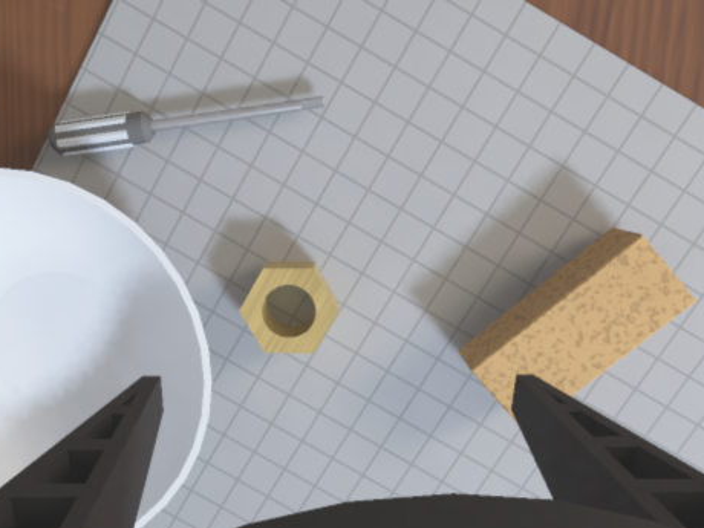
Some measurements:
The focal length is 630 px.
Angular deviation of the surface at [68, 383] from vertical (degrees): 90 deg
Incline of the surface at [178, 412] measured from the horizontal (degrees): 54 deg
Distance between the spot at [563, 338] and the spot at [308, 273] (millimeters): 112 mm
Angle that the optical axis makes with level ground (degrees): 81 deg
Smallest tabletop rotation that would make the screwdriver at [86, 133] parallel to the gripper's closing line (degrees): 8 deg
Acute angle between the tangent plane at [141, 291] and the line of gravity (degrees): 51 deg
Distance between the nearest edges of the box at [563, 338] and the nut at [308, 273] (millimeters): 61 mm
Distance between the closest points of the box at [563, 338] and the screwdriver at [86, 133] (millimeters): 126 mm
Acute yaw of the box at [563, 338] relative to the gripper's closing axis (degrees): 42 deg
